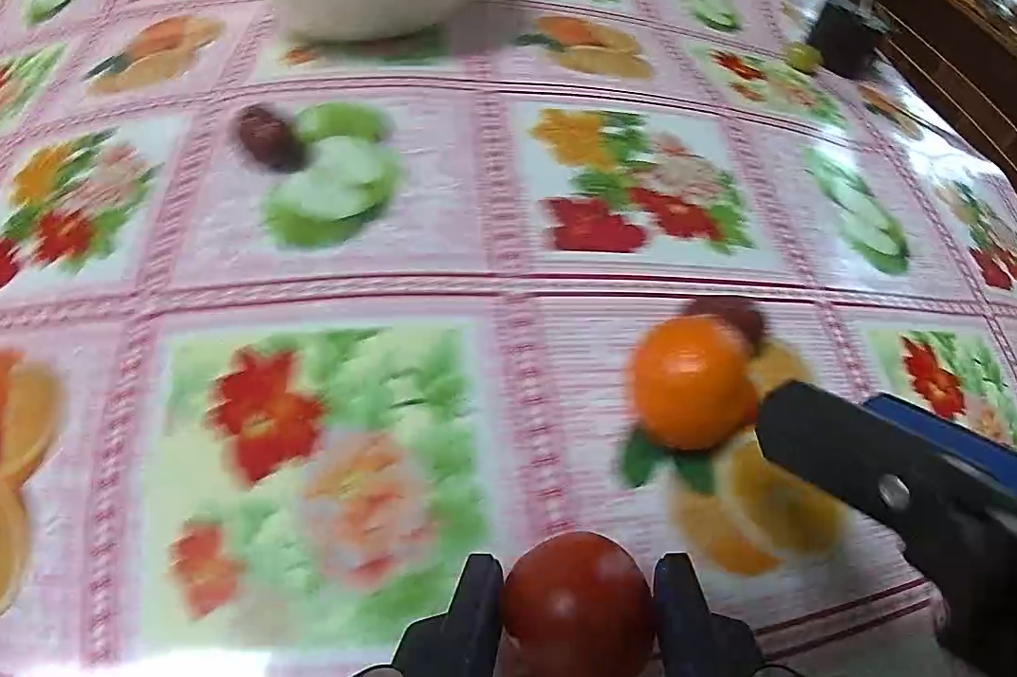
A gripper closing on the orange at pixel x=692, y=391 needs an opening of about 0.031 meters.
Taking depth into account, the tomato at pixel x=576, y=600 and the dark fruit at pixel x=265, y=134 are 0.191 meters apart.
